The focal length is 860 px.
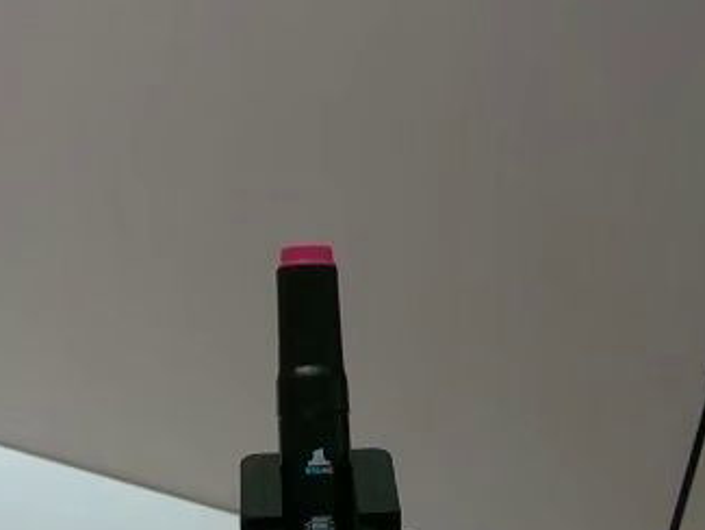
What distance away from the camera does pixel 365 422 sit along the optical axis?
0.460m

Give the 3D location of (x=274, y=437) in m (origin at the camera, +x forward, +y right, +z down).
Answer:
(0.483, -0.045, 0.097)

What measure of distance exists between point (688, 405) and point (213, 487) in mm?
268

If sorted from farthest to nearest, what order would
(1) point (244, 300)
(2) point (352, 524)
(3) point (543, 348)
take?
(1) point (244, 300)
(3) point (543, 348)
(2) point (352, 524)

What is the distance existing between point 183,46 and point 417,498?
267 mm

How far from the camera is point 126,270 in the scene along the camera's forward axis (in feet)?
1.536

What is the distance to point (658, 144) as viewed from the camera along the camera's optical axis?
14.25 inches

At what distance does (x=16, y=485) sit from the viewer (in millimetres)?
517

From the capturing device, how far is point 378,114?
15.44 inches

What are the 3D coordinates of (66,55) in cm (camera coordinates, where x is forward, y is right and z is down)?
(42.6, -14.7, -10.8)

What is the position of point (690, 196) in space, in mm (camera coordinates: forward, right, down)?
(366, 141, -29)

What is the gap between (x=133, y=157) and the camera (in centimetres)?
43.9

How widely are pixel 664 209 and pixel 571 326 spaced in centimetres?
6.9

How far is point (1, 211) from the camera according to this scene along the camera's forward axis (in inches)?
18.76

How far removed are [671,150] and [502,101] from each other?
72 mm

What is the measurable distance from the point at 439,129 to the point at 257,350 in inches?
6.30

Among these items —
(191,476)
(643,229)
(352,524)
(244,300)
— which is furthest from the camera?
(191,476)

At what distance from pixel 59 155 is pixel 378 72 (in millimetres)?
185

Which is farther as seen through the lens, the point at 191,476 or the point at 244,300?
the point at 191,476

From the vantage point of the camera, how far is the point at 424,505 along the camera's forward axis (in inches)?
18.49

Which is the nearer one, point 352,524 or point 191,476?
point 352,524

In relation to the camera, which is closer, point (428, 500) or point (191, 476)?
point (428, 500)

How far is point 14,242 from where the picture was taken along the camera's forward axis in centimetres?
48.3
